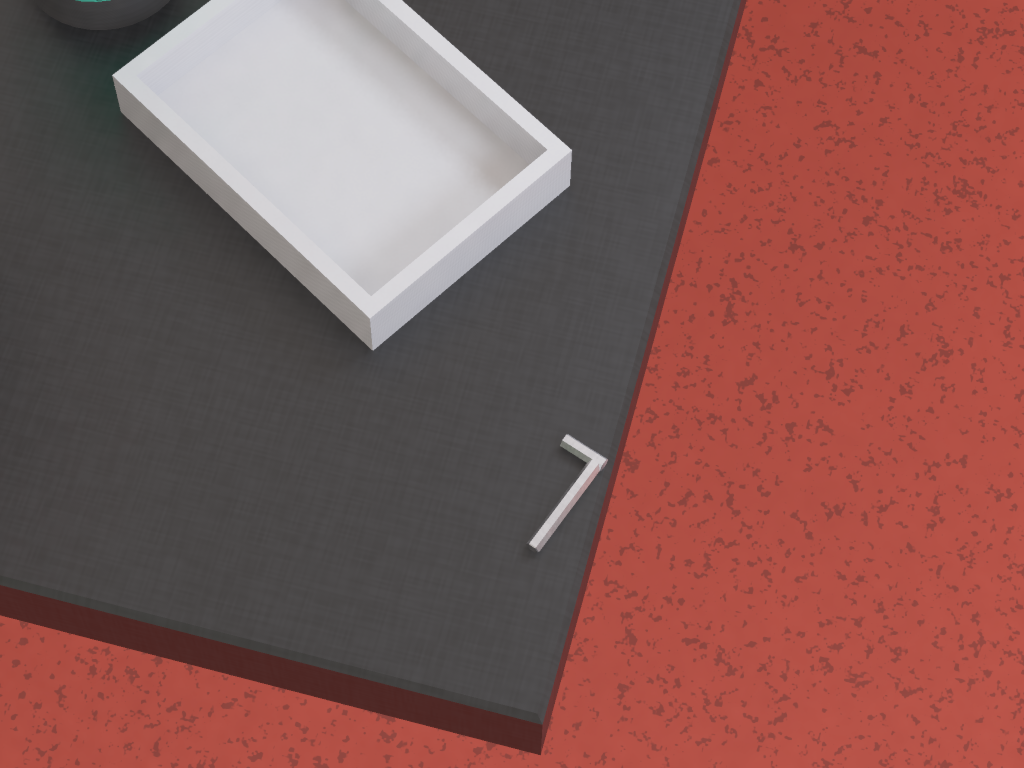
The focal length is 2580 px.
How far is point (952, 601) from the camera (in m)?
1.440
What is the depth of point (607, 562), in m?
1.449
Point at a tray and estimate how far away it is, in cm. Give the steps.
Position in the image: (346, 146)
Opposite edges: (246, 230), (435, 31)
Size in pixels = sqrt((435 - 246)^2 + (230 - 31)^2) = 274 px
Physical size ≈ 8.1 cm
Depth = focal length * physical size / size in pixels = 2580 * 8.1 / 274 = 76.3 cm
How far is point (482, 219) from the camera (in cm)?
72.5
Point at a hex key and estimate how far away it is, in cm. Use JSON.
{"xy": [571, 493], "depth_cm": 70.6}
